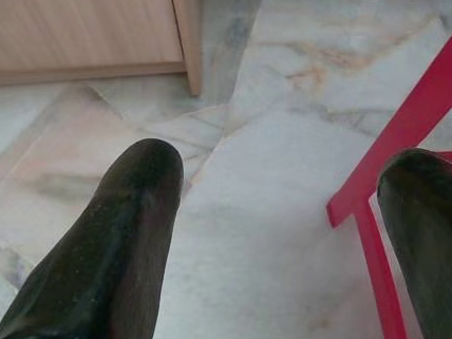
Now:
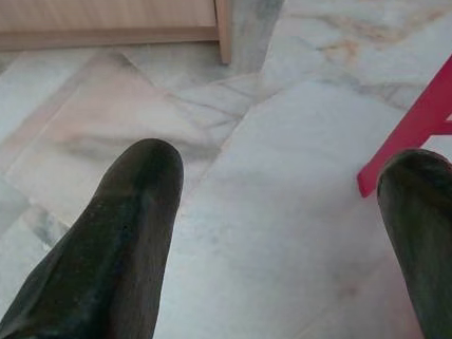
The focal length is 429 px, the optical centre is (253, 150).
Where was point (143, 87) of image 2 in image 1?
[113, 122]
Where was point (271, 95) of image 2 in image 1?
[241, 126]
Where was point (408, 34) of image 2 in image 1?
[374, 59]
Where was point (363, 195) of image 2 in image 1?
[333, 225]
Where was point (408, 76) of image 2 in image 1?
[374, 102]
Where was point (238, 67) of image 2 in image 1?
[208, 97]
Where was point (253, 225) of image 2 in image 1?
[226, 260]
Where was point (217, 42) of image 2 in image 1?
[185, 74]
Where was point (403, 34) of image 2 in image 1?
[370, 59]
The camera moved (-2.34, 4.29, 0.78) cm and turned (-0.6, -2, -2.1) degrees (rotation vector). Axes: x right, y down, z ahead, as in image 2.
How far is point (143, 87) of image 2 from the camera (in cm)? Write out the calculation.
In image 1: (113, 122)
Lens distortion: small
Corrected for the turn = (113, 122) rotated by (0.6, 2, 2.1) degrees = (130, 113)
Parallax in y = 113 - 87 = 26 px
Pixels from centre = 113 - 150 = -37 px
Depth = (focal length * move down - pixels from centre * move ahead) / parallax = (429 * 4.29 - (-37) * 0.78) / 26 = (1840.41 - (-28.86)) / 26 = 1869.27 / 26 = 71.9 cm
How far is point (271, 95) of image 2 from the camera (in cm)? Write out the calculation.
In image 1: (241, 126)
Lens distortion: small
Corrected for the turn = (241, 126) rotated by (0.6, 2, 2.1) degrees = (257, 121)
Parallax in y = 121 - 95 = 26 px
Pixels from centre = 121 - 150 = -29 px
Depth = (focal length * move down - pixels from centre * move ahead) / parallax = (429 * 4.29 - (-29) * 0.78) / 26 = (1840.41 - (-22.62)) / 26 = 1863.03 / 26 = 71.7 cm
